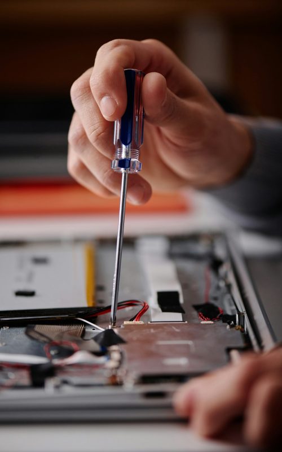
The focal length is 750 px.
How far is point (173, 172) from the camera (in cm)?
62.7
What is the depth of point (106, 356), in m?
0.424
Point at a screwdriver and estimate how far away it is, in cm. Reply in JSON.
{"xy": [126, 161], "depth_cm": 46.4}
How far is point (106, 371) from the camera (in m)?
0.410
